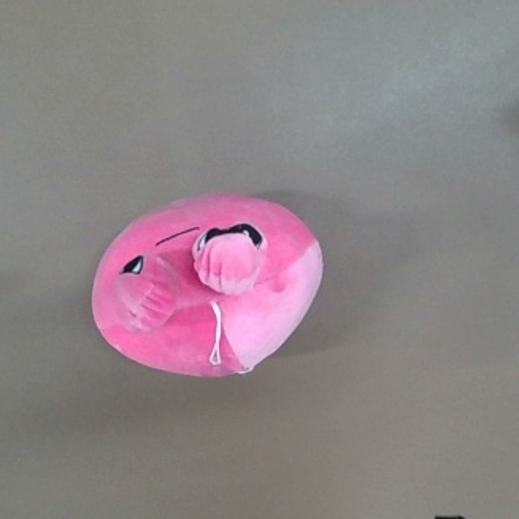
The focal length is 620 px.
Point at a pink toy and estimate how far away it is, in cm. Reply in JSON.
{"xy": [207, 283], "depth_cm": 40.3}
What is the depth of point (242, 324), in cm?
45.0
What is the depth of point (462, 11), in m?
0.525
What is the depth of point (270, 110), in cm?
54.7
